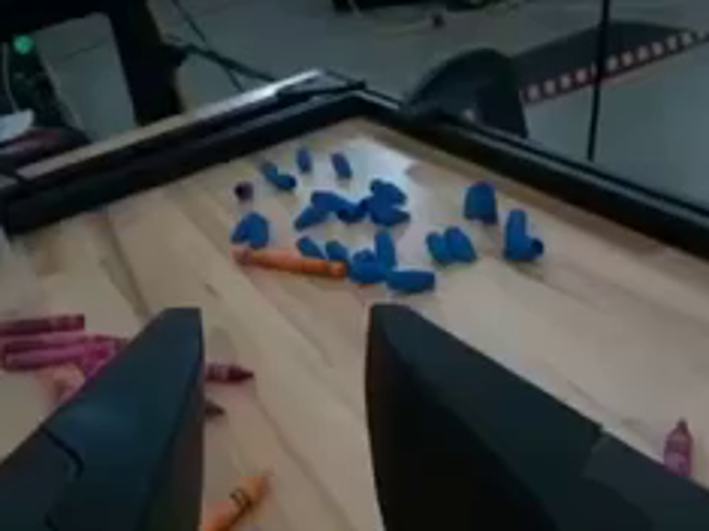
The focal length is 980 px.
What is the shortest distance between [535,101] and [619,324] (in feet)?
9.390

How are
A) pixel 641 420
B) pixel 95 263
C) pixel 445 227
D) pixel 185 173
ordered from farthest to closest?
pixel 185 173 → pixel 95 263 → pixel 445 227 → pixel 641 420

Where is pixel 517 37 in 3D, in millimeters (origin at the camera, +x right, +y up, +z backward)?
(618, 891, -3898)

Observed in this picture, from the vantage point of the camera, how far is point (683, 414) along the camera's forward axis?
40.1 cm

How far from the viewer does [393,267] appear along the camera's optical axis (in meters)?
0.554

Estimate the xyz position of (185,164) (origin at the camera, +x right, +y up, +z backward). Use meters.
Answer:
(-0.136, 0.081, -0.772)

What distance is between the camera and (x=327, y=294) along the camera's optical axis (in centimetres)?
54.4

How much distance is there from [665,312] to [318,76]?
48.8 centimetres

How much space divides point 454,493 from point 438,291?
0.442 meters

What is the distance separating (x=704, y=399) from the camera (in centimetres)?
40.7

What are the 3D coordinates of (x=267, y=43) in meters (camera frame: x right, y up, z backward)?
(-0.399, 0.997, -4.342)

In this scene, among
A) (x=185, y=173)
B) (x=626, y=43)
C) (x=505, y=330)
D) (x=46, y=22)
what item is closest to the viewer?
(x=505, y=330)

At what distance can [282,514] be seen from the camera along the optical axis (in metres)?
0.387

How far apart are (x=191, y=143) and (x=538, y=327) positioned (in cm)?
41.0

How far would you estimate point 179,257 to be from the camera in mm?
631

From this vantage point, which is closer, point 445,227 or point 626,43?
point 445,227

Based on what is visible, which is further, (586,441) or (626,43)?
(626,43)

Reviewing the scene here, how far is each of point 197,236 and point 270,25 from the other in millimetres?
4146

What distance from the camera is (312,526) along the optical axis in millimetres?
377

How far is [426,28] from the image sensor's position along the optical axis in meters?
4.027

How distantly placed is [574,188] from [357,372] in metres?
0.190

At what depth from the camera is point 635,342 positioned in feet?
1.479

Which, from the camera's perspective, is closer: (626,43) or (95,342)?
(95,342)
